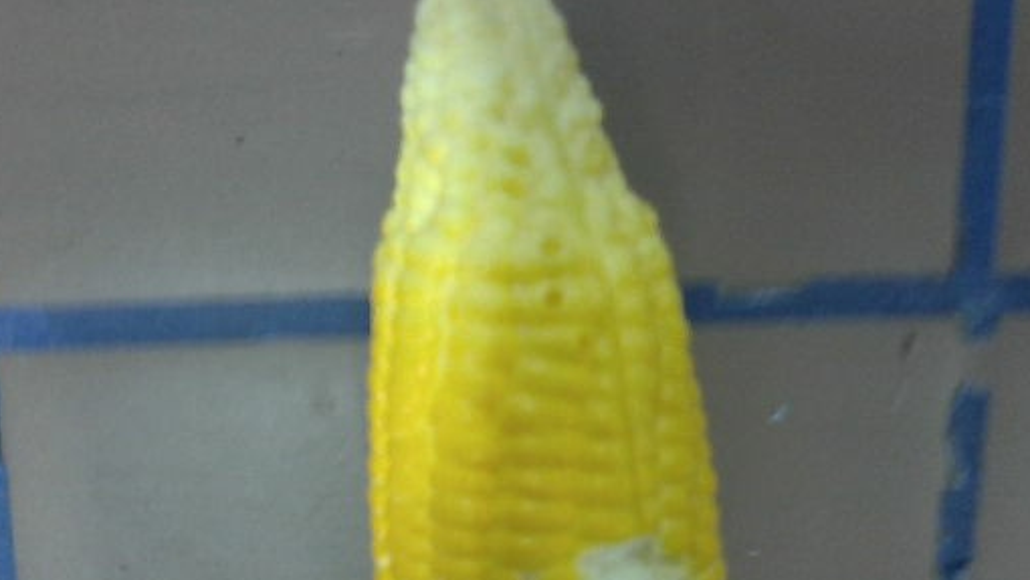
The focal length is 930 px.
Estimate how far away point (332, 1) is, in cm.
21.3
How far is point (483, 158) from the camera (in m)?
0.121
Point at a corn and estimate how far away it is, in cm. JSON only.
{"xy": [548, 550], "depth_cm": 11.5}
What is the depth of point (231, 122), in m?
0.217
